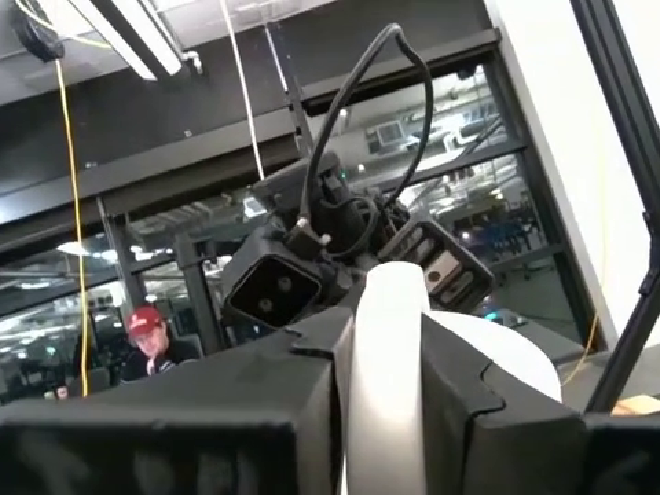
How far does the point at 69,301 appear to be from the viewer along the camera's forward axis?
303.7 cm

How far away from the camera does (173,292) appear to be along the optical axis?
2.994 meters

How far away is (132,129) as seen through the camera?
3.059 m

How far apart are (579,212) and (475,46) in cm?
131.8

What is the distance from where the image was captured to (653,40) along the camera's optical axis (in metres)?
2.649

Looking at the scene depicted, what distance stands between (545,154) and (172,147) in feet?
8.223

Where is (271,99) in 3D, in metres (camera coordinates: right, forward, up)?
(-0.406, 3.097, 1.026)

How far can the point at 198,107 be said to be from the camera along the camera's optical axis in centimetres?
307.4

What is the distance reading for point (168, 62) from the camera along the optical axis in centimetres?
179.7

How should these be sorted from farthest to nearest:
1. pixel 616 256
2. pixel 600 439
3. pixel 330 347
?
pixel 616 256 > pixel 330 347 > pixel 600 439

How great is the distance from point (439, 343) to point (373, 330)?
0.014 metres

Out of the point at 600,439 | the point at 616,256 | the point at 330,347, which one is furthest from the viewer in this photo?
the point at 616,256

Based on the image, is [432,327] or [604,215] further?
[604,215]

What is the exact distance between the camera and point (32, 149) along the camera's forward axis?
3033mm

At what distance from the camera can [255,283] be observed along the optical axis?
0.248 m

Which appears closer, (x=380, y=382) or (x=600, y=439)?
(x=600, y=439)

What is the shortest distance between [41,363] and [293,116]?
94.60 inches

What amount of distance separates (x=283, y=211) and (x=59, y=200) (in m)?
3.265

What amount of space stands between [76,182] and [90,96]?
61.2 cm

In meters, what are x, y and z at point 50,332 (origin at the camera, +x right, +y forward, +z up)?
(-1.916, 3.022, -0.579)

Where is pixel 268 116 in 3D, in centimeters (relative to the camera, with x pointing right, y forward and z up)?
(-42.3, 308.1, 90.7)

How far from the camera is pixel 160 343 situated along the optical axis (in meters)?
2.143
